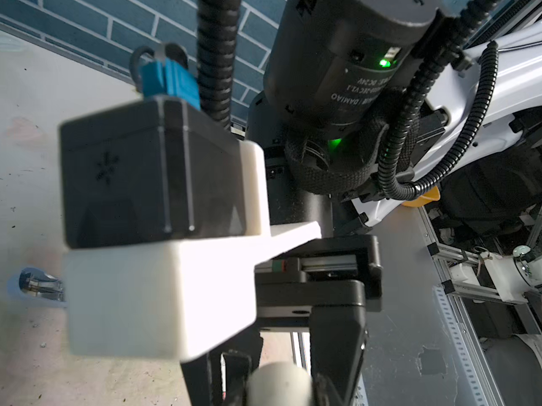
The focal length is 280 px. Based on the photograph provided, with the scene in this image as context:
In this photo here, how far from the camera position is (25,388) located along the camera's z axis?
25.2 centimetres

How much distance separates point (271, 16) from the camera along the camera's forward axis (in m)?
0.483

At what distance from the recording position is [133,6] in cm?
47.2

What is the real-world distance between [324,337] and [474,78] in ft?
0.661

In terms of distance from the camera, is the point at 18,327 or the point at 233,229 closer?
the point at 233,229

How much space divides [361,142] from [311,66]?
4.0cm

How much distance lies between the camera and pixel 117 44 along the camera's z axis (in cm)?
51.6

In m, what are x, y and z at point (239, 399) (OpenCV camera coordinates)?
(-0.009, 0.053, 0.078)

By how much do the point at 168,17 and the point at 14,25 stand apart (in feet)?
0.800

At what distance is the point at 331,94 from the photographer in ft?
0.381

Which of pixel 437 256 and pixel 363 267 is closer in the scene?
pixel 363 267

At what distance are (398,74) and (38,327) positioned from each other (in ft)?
1.191

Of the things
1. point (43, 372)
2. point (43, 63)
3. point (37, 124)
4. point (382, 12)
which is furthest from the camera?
point (43, 63)

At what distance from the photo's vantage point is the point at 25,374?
257 mm

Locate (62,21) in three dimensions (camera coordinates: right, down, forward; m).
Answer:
(-0.331, -0.268, 0.486)

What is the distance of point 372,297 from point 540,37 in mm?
253

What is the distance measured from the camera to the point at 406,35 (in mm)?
98

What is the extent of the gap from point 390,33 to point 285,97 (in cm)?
4.7

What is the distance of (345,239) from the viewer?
0.406ft

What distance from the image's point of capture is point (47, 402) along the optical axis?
0.254m

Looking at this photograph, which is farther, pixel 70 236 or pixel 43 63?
pixel 43 63

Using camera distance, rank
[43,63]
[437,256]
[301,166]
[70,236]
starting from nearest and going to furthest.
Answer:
[70,236]
[301,166]
[43,63]
[437,256]

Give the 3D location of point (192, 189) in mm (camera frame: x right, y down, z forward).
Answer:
(-14, -2, 54)
